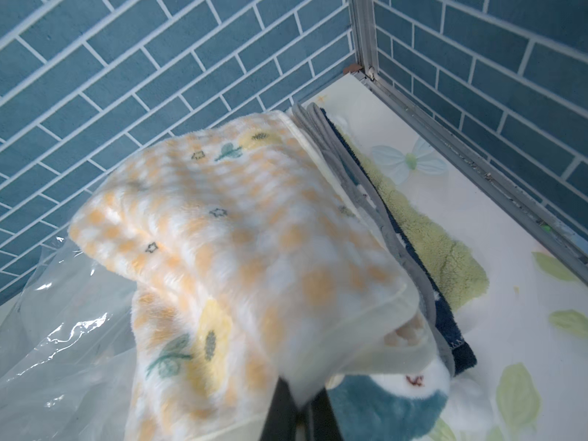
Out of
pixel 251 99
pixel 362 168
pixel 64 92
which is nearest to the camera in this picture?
pixel 362 168

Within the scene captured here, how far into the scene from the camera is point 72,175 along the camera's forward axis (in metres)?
0.490

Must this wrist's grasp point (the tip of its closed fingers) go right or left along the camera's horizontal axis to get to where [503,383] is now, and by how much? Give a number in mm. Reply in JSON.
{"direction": "right", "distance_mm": 202}

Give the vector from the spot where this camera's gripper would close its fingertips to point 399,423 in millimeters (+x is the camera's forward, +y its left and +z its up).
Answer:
(57, -66, -64)

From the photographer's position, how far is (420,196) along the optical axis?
0.354 m

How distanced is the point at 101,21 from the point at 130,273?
0.377 meters

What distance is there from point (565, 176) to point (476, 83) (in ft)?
0.498

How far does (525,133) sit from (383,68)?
317 millimetres

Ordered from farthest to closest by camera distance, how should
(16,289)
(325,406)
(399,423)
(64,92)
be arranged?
(16,289), (64,92), (399,423), (325,406)

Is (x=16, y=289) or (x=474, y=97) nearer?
(x=474, y=97)

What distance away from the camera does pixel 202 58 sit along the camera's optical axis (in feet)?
1.475

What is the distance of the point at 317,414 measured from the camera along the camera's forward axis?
66 mm

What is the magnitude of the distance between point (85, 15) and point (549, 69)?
1.868 ft

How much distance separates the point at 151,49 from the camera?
16.10 inches

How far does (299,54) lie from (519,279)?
504 millimetres

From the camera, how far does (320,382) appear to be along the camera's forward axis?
80 millimetres

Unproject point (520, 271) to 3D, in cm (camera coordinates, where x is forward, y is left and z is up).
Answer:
(27.4, -25.1, -5.2)

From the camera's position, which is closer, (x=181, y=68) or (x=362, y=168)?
(x=362, y=168)

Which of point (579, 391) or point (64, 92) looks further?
point (64, 92)

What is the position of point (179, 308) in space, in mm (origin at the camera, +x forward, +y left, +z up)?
(172, 80, -58)

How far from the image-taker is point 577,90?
239mm

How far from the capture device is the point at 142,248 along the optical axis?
0.659 ft

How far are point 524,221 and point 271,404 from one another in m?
0.374

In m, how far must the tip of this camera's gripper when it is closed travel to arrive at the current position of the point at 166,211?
0.144

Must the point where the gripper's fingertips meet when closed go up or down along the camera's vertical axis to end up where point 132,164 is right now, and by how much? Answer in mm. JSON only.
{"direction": "up", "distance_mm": 107}

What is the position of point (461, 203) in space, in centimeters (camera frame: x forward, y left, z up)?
(33.0, -22.2, 2.0)

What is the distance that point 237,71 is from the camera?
0.488m
